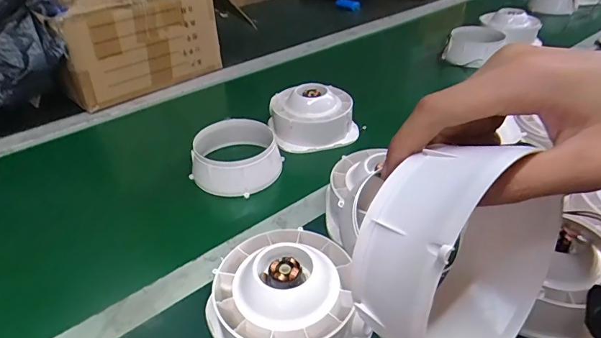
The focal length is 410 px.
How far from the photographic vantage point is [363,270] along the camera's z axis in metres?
0.201

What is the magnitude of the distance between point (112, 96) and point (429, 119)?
672 millimetres

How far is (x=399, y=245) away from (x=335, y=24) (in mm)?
1077

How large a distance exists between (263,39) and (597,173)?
1128 millimetres

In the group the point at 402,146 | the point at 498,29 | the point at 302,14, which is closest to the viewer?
the point at 402,146

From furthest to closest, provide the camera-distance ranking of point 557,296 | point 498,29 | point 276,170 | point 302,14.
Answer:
point 302,14 → point 498,29 → point 276,170 → point 557,296

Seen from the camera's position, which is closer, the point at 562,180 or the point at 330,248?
the point at 562,180

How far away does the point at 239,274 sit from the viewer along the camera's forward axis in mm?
369

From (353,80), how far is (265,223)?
2.939ft

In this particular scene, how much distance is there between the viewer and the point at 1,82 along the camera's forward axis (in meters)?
0.614

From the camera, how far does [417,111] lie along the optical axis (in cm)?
20.1

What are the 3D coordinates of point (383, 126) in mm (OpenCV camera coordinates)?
(309, -157, 1539)

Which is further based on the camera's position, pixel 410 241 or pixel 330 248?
pixel 330 248

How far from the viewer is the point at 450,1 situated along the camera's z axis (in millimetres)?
1200

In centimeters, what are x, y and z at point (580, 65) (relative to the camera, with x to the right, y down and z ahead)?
(12.7, -4.7, 18.7)

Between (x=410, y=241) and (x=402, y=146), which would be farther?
(x=402, y=146)

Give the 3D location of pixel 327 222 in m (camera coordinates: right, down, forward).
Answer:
(0.033, 0.064, 0.491)

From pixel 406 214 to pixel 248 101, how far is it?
2.827 feet

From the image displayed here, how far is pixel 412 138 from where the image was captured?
0.205 meters

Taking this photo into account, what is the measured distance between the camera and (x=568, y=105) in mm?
182

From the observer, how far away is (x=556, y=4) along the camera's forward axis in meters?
1.097

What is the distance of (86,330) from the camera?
0.387m

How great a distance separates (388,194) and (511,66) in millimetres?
81
